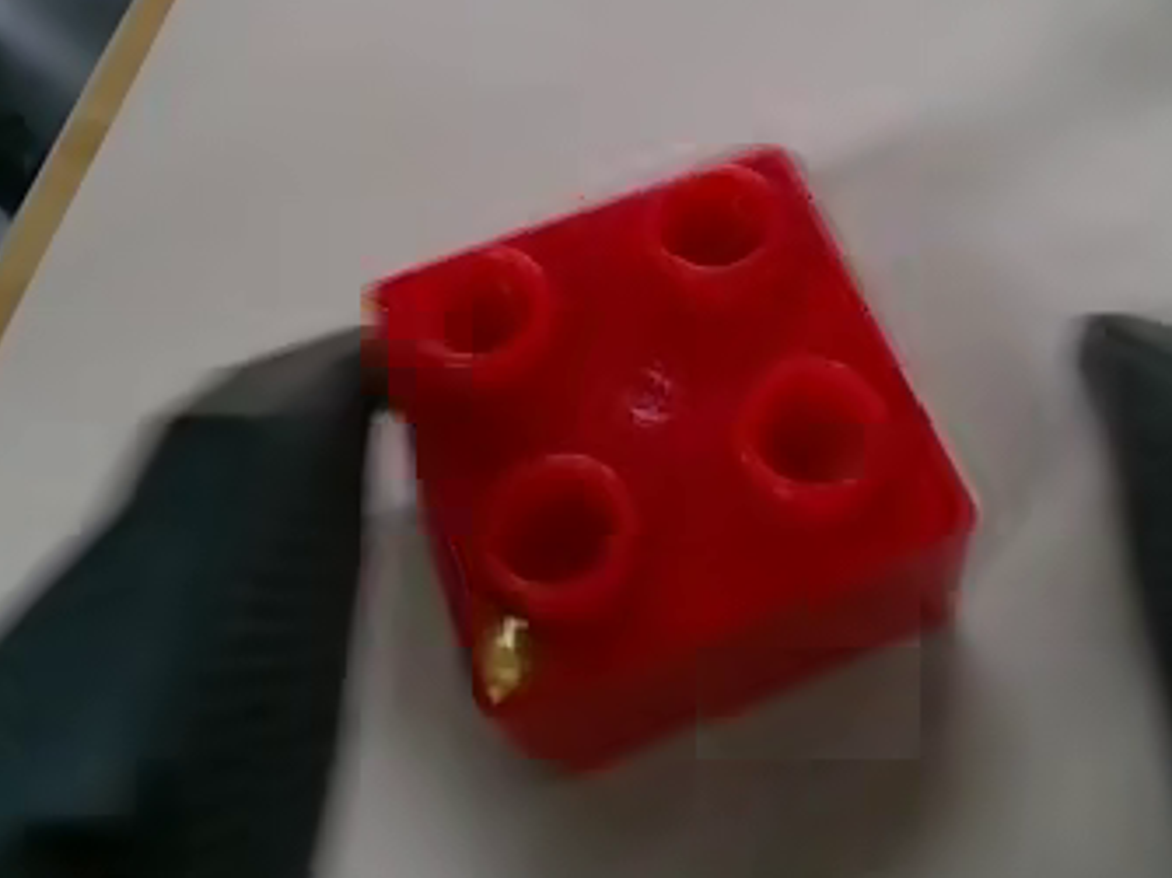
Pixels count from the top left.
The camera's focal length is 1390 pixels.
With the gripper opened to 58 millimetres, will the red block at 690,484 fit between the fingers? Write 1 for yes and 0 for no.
1

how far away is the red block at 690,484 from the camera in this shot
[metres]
0.086 metres

